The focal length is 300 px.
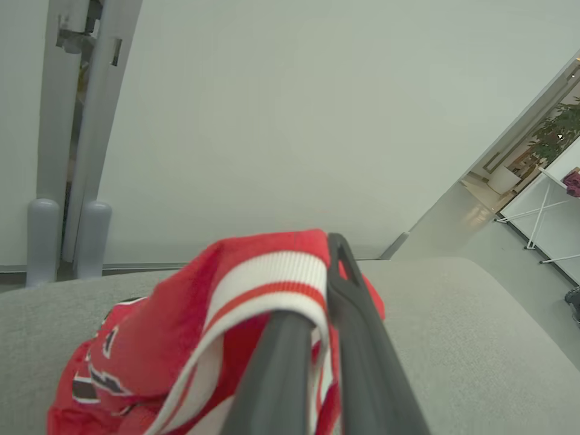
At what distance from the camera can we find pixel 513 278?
2.090 metres

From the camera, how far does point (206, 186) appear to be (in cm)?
59.7

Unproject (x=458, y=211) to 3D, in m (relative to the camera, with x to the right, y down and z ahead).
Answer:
(1.583, -0.053, 2.669)

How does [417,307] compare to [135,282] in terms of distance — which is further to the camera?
[417,307]

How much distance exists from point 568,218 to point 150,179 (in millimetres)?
3578

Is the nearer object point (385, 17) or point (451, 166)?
point (385, 17)

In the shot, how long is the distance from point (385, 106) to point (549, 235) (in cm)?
321.0

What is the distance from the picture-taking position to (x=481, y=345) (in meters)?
0.504

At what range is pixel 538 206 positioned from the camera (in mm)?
2822

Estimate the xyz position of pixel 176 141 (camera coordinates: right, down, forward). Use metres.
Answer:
(-0.188, -0.127, 0.506)

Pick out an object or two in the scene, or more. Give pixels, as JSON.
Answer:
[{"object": "clothing", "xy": [168, 338]}]

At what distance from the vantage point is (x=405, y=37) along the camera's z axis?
1.699ft

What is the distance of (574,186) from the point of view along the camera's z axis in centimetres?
245.0

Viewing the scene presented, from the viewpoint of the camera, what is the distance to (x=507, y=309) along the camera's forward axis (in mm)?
685

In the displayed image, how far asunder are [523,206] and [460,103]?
9.974 ft

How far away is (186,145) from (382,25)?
15.39 inches

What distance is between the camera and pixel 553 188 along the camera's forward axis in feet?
8.919
